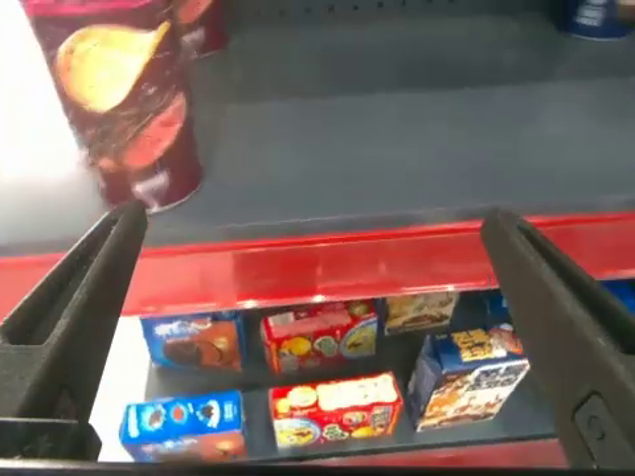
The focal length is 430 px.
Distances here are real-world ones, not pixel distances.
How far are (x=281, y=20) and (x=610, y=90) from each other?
0.289 metres

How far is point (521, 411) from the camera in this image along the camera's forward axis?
1.832 feet

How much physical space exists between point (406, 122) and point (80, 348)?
0.268 m

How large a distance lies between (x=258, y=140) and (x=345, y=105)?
2.97 inches

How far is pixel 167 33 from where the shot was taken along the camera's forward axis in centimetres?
19.0

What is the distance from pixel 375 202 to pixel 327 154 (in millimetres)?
53

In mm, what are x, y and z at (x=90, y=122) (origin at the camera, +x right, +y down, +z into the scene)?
(-109, -56, 198)

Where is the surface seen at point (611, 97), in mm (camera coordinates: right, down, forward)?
(216, -104, 337)

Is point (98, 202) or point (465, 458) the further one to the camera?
point (465, 458)

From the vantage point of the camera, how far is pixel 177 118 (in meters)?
0.215

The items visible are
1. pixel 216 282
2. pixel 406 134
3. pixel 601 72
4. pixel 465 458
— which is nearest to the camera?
pixel 216 282

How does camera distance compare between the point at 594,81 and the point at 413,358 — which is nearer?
the point at 594,81

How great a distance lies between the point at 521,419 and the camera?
55.2 cm

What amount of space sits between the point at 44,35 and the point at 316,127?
17.0 cm

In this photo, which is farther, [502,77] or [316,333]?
[316,333]

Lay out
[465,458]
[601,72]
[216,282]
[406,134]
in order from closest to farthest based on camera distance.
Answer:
[216,282] < [406,134] < [601,72] < [465,458]

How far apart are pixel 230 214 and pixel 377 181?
0.290ft

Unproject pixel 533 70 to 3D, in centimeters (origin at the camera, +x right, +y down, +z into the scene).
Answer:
(17.4, -13.5, 36.5)

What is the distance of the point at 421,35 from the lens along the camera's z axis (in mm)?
414

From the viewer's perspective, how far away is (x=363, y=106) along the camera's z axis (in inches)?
12.51

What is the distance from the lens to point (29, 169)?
0.859 feet

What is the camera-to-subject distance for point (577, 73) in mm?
363

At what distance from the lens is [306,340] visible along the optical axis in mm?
551
